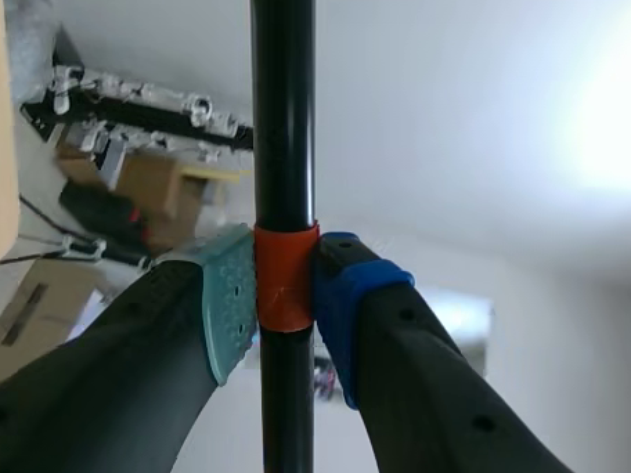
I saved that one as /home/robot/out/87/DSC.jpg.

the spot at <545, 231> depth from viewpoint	2.15 meters
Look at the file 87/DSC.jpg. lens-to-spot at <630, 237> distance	2.04 meters
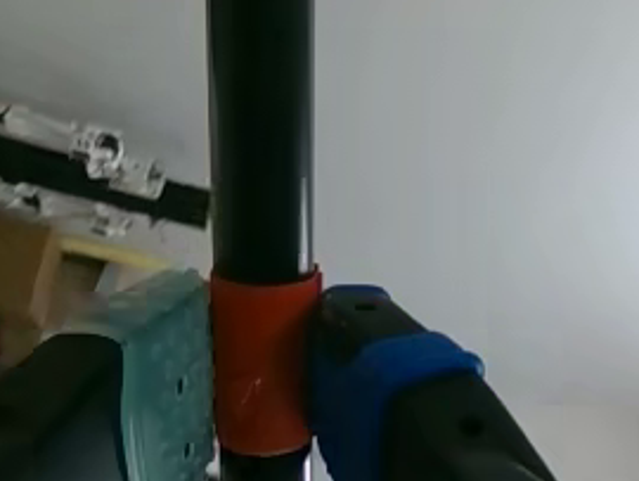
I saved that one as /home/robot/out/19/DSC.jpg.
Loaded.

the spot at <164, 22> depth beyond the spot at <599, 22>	0.24 meters
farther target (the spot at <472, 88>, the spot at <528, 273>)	the spot at <528, 273>
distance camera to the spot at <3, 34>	1.73 meters
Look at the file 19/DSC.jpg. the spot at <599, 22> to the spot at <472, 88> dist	0.26 meters
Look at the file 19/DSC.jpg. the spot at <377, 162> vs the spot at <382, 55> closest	the spot at <382, 55>
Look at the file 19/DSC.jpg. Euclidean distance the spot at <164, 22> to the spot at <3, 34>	0.35 meters
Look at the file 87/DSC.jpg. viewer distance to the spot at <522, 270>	2.49 meters
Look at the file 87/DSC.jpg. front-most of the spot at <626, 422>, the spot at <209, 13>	the spot at <209, 13>
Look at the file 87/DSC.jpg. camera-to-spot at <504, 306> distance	2.44 meters
